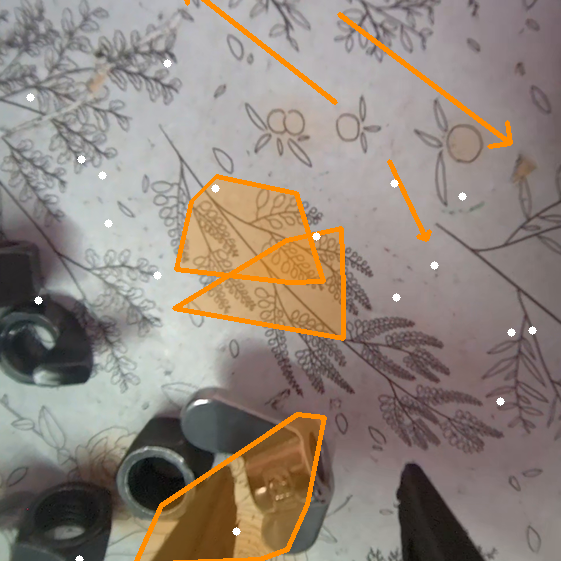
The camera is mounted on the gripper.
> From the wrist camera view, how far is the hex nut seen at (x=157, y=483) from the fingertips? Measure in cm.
Something like 4.1 cm.
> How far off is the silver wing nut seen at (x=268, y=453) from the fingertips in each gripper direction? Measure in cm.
That's 1.1 cm left, 1.0 cm up and 0.2 cm forward.
